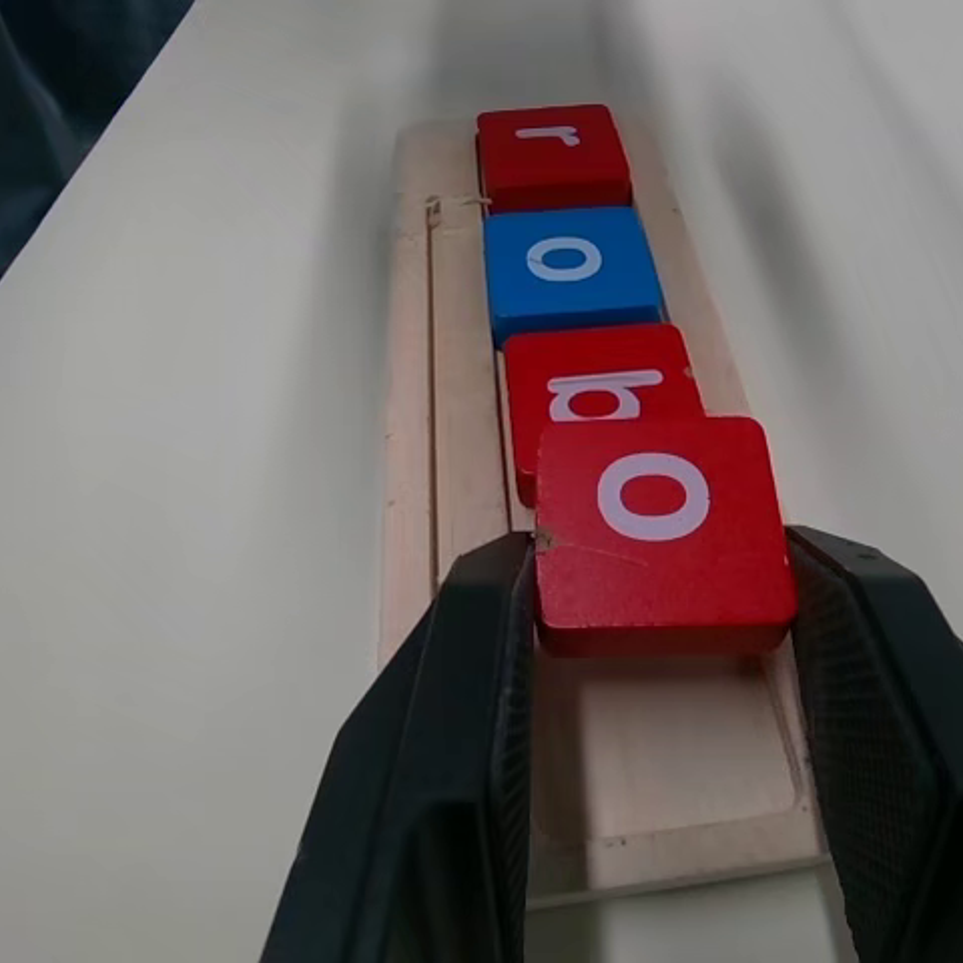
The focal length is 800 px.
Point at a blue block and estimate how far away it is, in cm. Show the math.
Pixel: (564, 269)
Edge pixels: (488, 282), (651, 256)
Size in the image = √((651 − 488)² + (282 − 256)²) = 165 px
Real size ≈ 2.9 cm
Distance = focal length × real size / size in the image = 800 × 2.9 / 165 = 14.1 cm
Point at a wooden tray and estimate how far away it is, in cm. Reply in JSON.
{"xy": [673, 781], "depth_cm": 9.7}
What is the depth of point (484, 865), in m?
0.062
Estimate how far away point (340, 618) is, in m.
0.120
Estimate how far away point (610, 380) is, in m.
0.121
